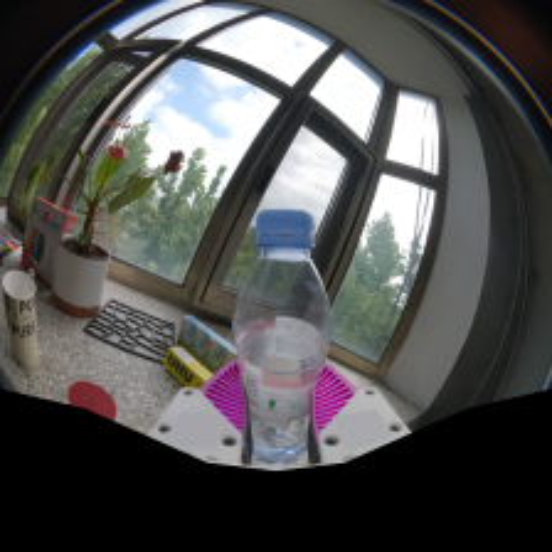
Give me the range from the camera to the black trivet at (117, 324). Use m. approximately 0.427 m
